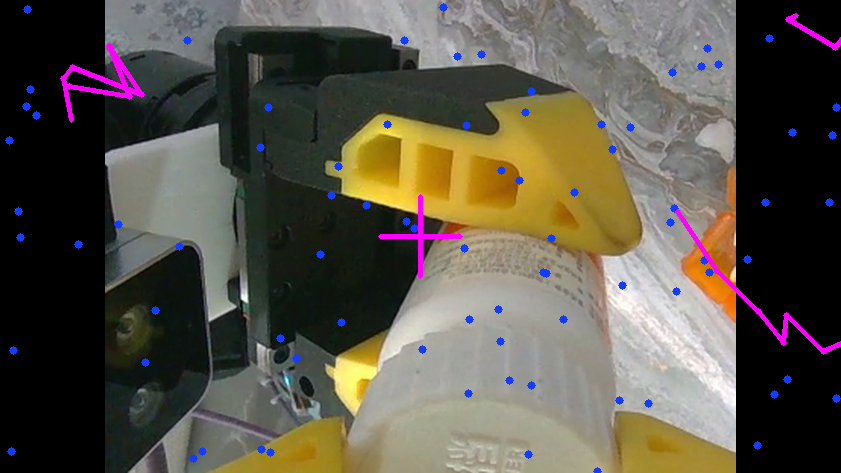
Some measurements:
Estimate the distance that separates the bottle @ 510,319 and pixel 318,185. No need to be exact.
Approximately 0.06 m
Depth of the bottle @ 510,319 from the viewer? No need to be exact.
Approximately 0.09 m
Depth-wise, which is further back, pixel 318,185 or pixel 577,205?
Pixel 318,185
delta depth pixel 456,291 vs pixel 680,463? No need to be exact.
Approximately 0.03 m
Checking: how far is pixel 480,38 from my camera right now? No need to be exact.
Approximately 0.40 m
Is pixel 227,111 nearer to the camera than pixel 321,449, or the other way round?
Pixel 321,449
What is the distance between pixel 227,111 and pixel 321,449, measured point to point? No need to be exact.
Approximately 0.09 m
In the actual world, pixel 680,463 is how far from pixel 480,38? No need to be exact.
Approximately 0.36 m
